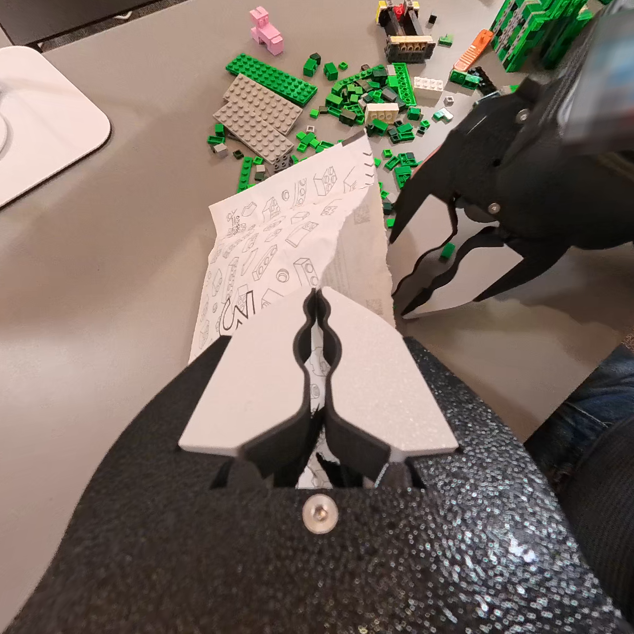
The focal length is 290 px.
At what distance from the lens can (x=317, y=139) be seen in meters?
0.298

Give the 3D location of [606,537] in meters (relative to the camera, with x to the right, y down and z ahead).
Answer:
(0.216, 0.164, 0.222)

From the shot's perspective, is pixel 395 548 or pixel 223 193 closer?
pixel 395 548

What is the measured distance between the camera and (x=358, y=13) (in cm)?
35.4

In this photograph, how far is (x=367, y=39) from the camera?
0.342m

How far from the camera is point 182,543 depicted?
0.153 feet

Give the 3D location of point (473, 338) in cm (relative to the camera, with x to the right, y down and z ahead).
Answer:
(13.4, 1.8, 25.1)

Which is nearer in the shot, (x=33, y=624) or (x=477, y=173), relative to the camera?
(x=33, y=624)

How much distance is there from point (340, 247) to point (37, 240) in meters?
0.270

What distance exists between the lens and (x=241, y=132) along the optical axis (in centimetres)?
28.3

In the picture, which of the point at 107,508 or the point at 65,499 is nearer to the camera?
the point at 107,508

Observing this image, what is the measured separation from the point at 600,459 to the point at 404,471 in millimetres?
326

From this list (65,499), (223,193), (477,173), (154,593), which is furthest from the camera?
(223,193)

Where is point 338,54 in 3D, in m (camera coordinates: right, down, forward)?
(0.025, -0.304, 0.333)

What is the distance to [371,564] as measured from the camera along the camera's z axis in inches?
1.76

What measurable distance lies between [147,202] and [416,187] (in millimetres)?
235

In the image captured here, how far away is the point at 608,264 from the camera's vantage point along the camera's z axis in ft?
0.917

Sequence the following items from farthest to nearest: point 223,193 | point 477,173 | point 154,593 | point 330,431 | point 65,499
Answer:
point 223,193
point 65,499
point 477,173
point 330,431
point 154,593

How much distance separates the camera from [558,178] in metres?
0.093

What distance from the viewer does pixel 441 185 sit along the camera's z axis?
16.9 cm

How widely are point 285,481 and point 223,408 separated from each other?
16.5cm

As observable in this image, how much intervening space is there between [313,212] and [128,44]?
0.346 meters

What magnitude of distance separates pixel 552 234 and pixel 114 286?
307 millimetres
